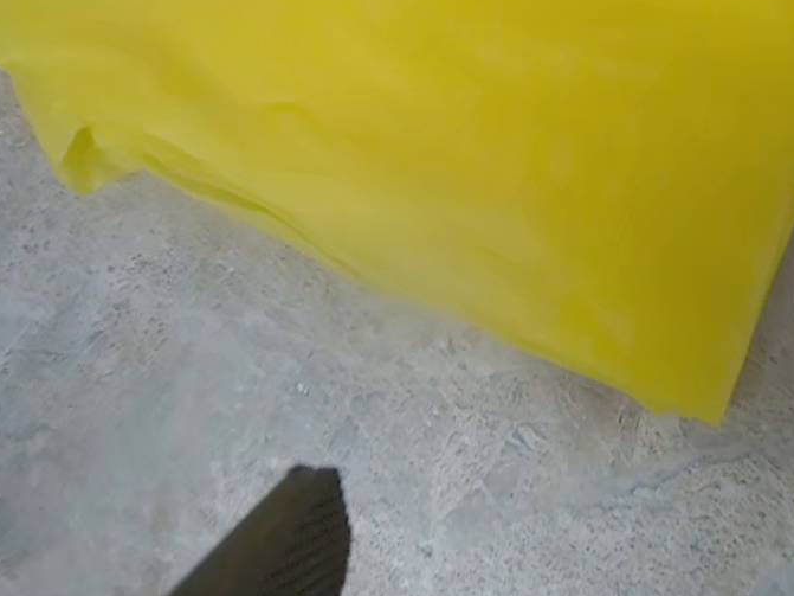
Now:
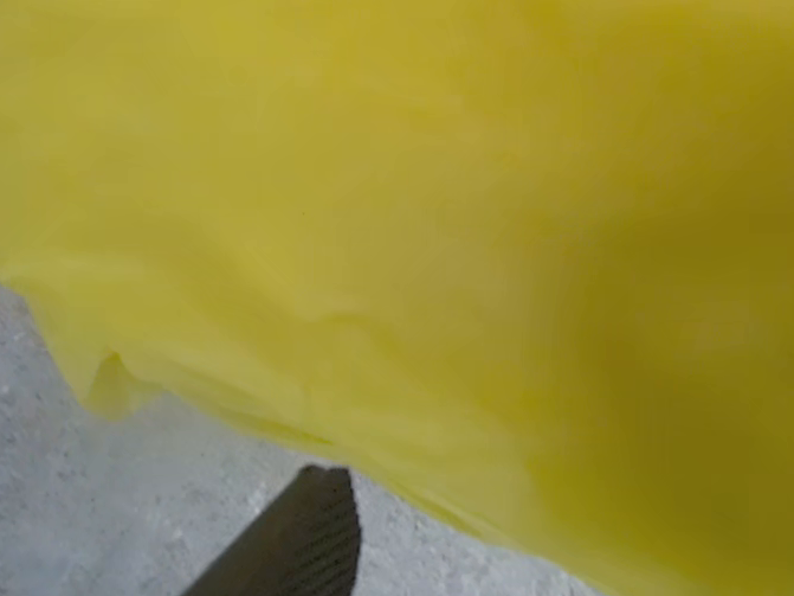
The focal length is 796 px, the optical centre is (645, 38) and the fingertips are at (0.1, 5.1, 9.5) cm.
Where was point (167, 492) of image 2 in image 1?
[118, 262]
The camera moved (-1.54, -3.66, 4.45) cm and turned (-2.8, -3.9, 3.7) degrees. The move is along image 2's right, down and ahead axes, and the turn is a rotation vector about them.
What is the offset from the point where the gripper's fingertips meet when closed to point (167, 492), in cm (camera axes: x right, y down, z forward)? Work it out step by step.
In image 1: (118, 262)
Lens distortion: small
With the camera's turn undone = (118, 262) rotated by (2.8, 3.9, -3.7) degrees = (212, 242)
Shift in y = 242 - 492 = -250 px
Pixels from centre = 242 - 38 = 204 px
Depth = (focal length * move down - pixels from centre * move ahead) / shift = (796 * (-3.66) - 204 * 4.45) / (-250) = (-2913.36 - 907.8) / (-250) = -3821.16 / (-250) = 15.3 cm
Right of the camera: about -9.2 cm
Down from the camera: about 8.1 cm
Offset = (right, down, depth) - fingertips = (-9.2, 8.1, 15.3) - (0.1, 5.1, 9.5) = (-9.3, 3.0, 5.8) cm
Between the fingers? no
